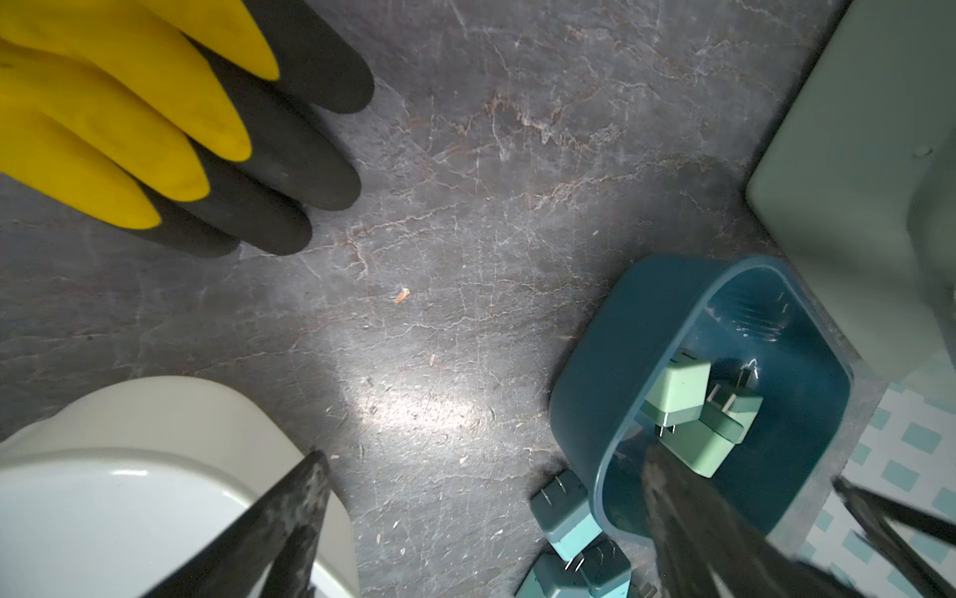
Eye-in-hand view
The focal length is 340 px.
Horizontally, the dark teal plastic tray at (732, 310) is offset from the gripper to the right.
The distance between the lens and the dark teal plastic tray is 25.5 centimetres.
